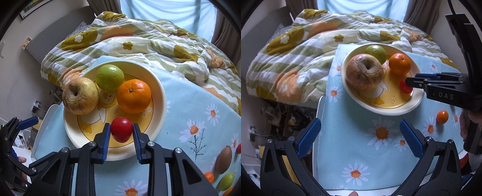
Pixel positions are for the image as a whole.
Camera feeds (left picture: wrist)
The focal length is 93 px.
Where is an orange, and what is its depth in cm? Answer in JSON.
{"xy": [133, 95], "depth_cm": 13.4}
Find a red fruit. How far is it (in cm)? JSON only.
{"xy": [121, 129], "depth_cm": 10.9}
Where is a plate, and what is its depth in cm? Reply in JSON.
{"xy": [163, 96], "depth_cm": 13.9}
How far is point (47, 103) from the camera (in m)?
1.025
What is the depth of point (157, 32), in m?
0.529
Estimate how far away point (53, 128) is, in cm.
19.7
